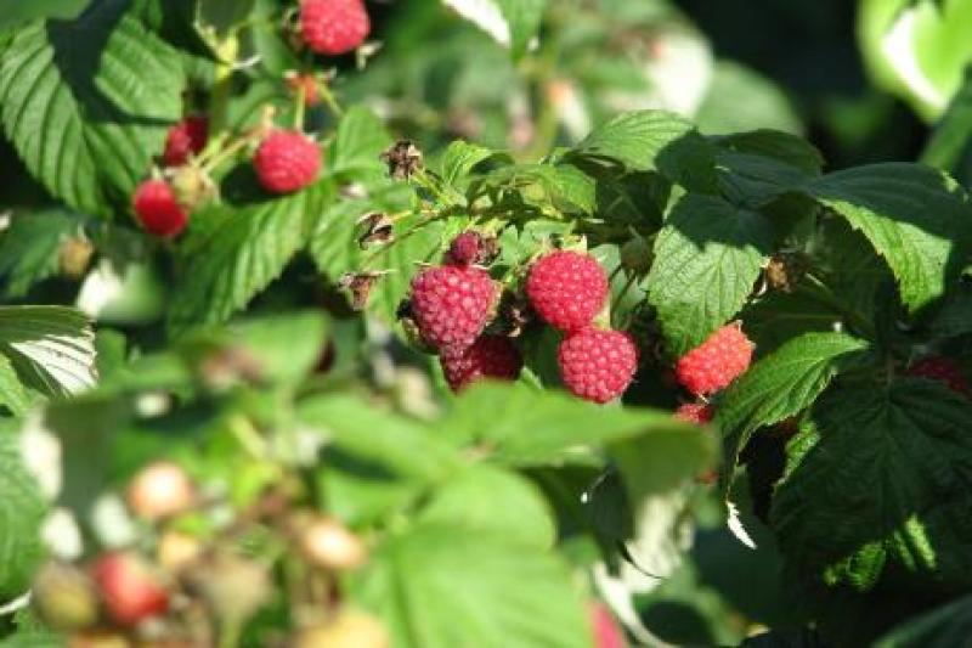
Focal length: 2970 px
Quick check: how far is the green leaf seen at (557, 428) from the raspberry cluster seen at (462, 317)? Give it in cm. Approximately 16.1cm
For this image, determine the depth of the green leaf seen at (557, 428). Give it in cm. Approximately 58.3cm
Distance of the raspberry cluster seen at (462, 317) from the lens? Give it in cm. Approximately 74.1cm
